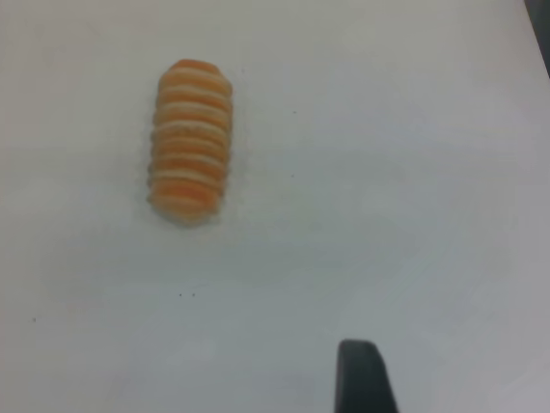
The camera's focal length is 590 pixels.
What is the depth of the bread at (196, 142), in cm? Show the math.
Real size ~ 6.0 cm
Endpoints: (153, 139), (230, 145)
Size in pixels = sqrt((230 - 153)**2 + (145 - 139)**2) = 77 px
Distance from the camera = focal length * real size / size in pixels = 590 * 6.0 / 77 = 46.0 cm
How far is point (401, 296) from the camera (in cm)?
44.4
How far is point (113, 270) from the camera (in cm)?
44.9
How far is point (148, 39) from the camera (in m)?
0.55
